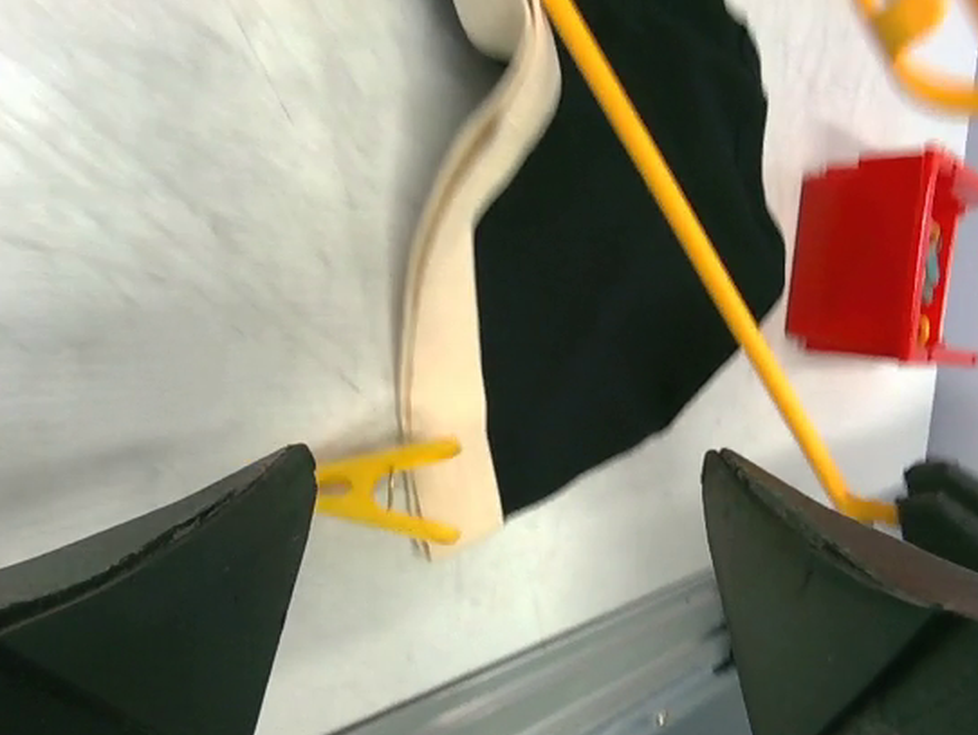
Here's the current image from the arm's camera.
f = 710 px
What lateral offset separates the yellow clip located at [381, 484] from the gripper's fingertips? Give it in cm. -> 5.2 cm left
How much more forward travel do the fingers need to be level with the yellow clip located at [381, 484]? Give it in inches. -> about 2.0 in
